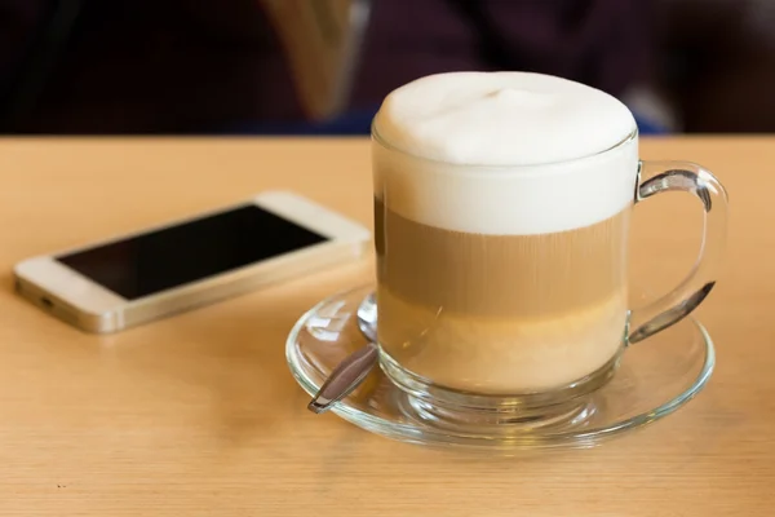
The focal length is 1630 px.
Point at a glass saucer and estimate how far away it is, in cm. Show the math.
Position in the image: (596, 420)
Edges: (293, 374), (696, 393)
Size in pixels = √((696 − 293)² + (393 − 374)²) = 403 px
Real size ≈ 12.8 cm
Distance from the camera = focal length × real size ÷ size in pixels = 1630 × 12.8 ÷ 403 = 51.8 cm
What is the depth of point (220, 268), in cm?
60.7
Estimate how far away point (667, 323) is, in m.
0.532
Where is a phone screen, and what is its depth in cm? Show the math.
Position in the image: (190, 251)
Edges: (56, 259), (322, 235)
Size in pixels = √((322 − 56)² + (259 − 235)²) = 267 px
Real size ≈ 10.2 cm
Distance from the camera = focal length × real size ÷ size in pixels = 1630 × 10.2 ÷ 267 = 62.3 cm
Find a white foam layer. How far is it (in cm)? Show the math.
Position in the image: (503, 153)
Edges: (373, 147), (637, 158)
Size in pixels = √((637 − 373)² + (158 − 147)²) = 264 px
Real size ≈ 7.7 cm
Distance from the camera = focal length × real size ÷ size in pixels = 1630 × 7.7 ÷ 264 = 47.5 cm
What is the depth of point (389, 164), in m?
0.485
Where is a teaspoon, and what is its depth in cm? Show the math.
Position in the image: (351, 362)
Edges: (320, 412), (373, 294)
Size in pixels = √((373 − 320)² + (412 − 294)²) = 129 px
Real size ≈ 4.1 cm
Distance from the camera = focal length × real size ÷ size in pixels = 1630 × 4.1 ÷ 129 = 51.8 cm
